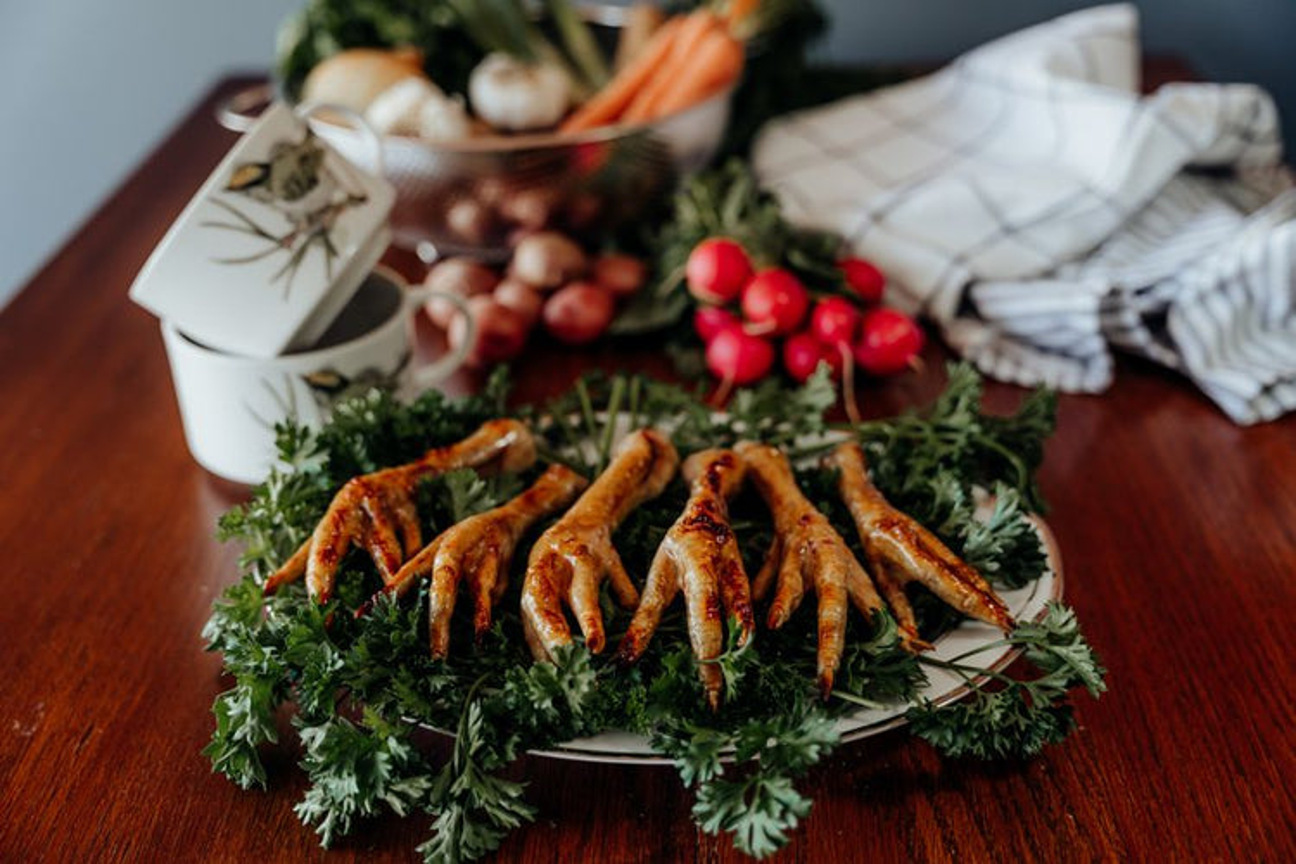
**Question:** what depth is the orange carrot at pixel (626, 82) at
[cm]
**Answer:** 118.3cm

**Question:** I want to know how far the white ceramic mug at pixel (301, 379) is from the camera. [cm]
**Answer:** 86.4cm

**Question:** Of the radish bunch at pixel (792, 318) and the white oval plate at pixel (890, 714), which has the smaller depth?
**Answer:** the white oval plate

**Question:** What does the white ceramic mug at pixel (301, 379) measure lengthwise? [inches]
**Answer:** 5.6in

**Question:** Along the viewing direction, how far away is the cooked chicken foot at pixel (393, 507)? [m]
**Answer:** 0.772m

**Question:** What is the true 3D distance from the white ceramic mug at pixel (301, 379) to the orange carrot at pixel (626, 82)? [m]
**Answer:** 0.400m

